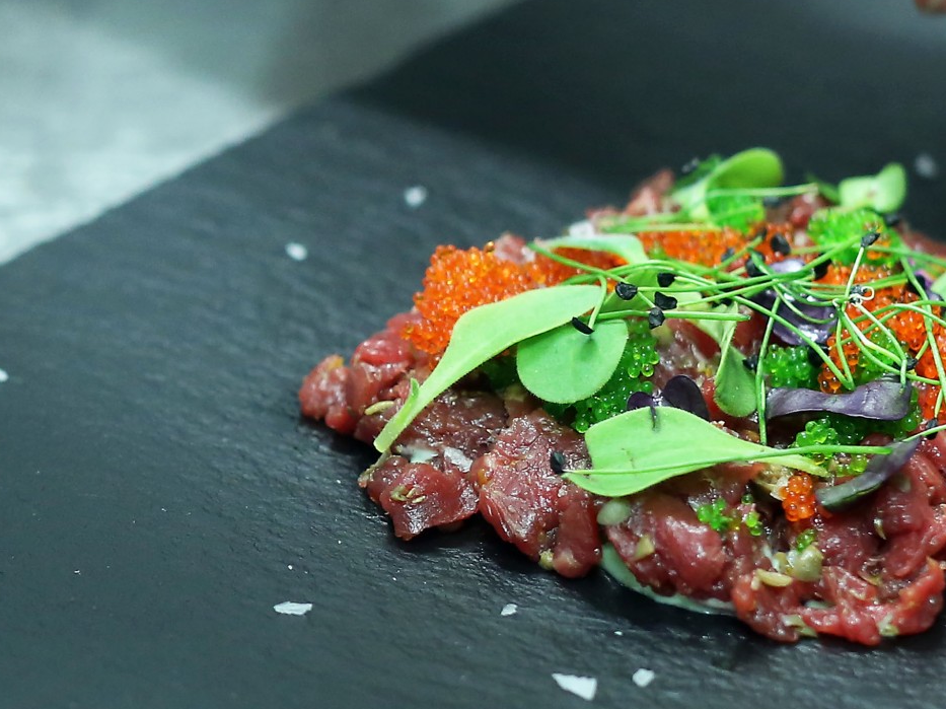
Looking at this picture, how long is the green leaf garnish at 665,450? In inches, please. It's 1.4 inches long.
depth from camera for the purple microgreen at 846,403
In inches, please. Maybe 17.8 inches.
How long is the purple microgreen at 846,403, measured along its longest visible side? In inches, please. 0.8 inches or so.
